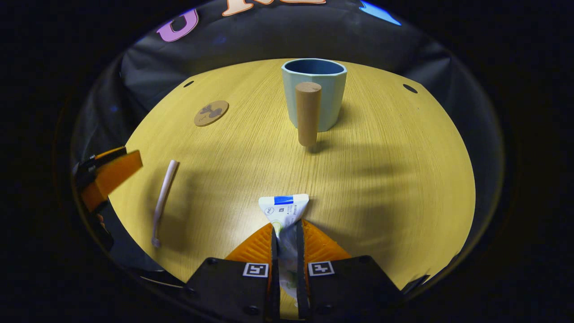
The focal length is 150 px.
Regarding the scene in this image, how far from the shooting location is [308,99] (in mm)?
110

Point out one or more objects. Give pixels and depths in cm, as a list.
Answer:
- cup (332, 96): 14.7 cm
- toothpaste (284, 208): 13.9 cm

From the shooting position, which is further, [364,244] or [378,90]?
[378,90]

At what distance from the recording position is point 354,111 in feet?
0.710

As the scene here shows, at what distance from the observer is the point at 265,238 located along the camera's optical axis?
0.108 metres

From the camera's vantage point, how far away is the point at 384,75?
11.98 inches

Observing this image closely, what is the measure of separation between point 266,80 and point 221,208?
1.110ft

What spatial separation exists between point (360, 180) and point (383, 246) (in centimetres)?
10.2

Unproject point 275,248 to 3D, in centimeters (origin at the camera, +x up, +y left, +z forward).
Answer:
(-7.3, 1.0, 9.3)

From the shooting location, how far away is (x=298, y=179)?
6.73 inches

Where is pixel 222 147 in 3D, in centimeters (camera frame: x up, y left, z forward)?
(3.1, 10.2, 20.8)

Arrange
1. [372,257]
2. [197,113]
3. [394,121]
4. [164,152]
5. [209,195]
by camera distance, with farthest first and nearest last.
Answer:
[197,113]
[164,152]
[394,121]
[209,195]
[372,257]

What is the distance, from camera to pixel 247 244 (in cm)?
9.6

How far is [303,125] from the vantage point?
0.460 ft

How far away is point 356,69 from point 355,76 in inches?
3.05

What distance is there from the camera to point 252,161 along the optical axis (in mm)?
191

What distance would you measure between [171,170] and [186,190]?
0.197 feet

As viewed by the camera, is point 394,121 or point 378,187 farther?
point 394,121
